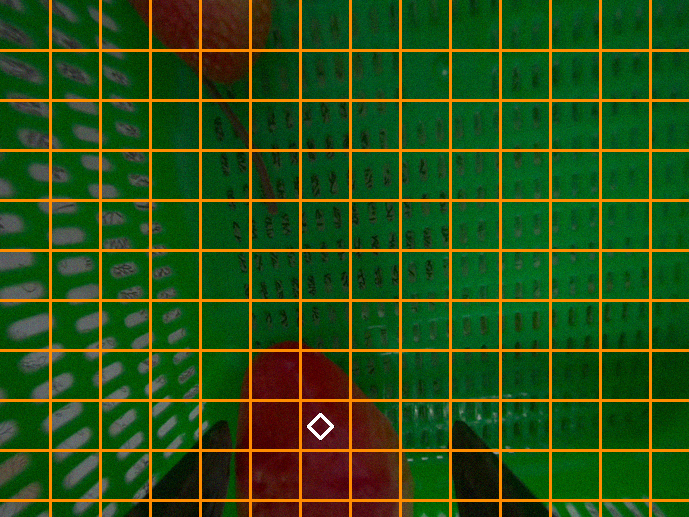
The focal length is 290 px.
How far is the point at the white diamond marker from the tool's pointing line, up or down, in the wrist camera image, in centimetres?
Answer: 0.6 cm up
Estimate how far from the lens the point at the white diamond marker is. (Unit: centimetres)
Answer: 9.1 cm
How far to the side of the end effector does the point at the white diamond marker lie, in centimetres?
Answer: 0.6 cm left
